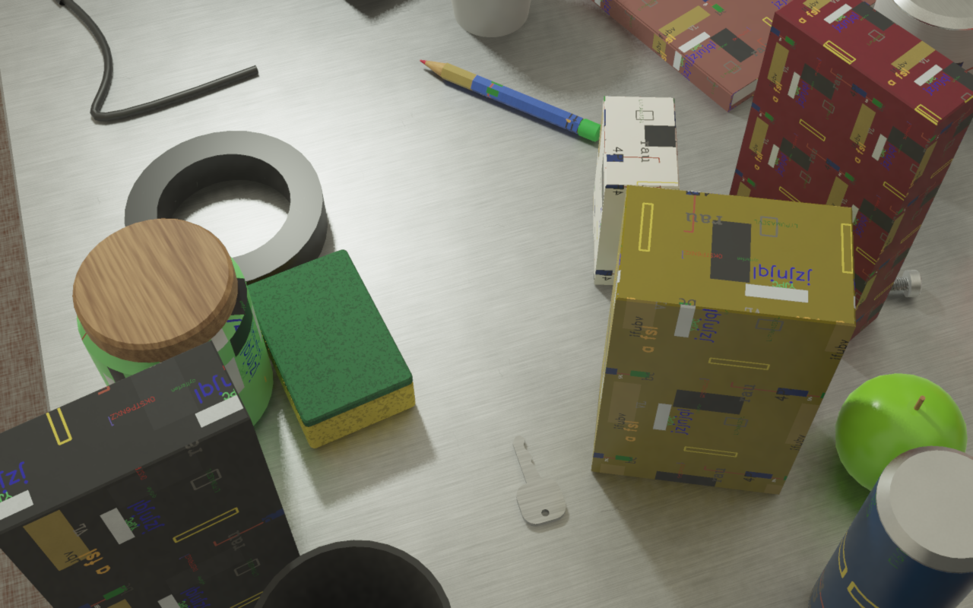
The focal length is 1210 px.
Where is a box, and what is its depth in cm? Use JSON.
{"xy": [629, 160], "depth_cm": 62.1}
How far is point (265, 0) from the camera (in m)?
0.818
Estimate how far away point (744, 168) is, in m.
0.630
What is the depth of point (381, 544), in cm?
50.8
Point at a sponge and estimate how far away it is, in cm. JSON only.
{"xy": [331, 348], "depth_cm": 63.0}
